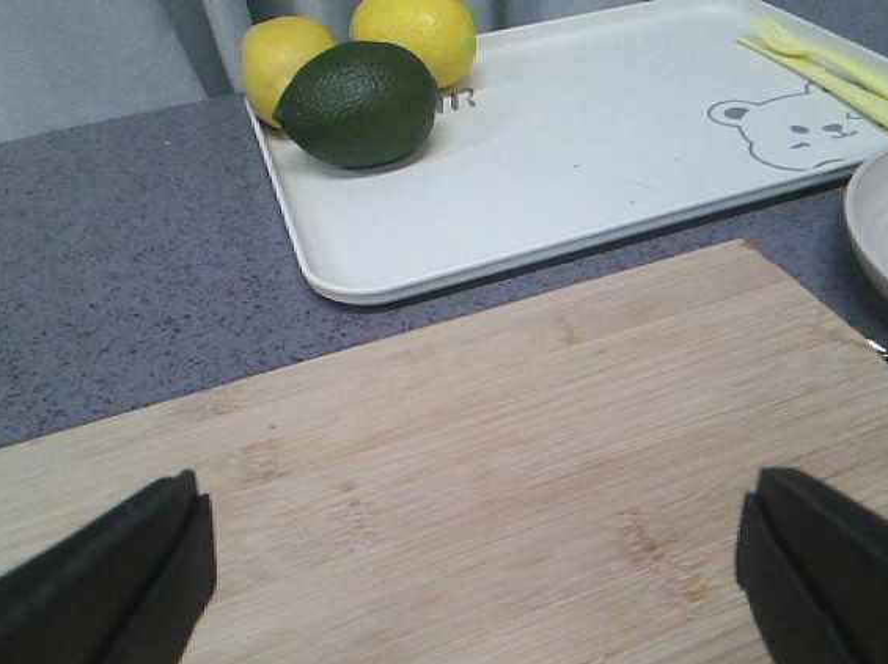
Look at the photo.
[request] what move, relative to the hand itself, reaches the tray at [601, 156]
(Unit: m)
[reply] 0.075 meters right, then 0.019 meters up, then 0.340 meters forward
[request] In order to align with the wooden cutting board at [519, 471], should the arm translate left or right?
[reply] right
[request] How far should I advance the hand so its fingertips are level with the wooden cutting board at [519, 471] (m)?
[reply] 0.123 meters
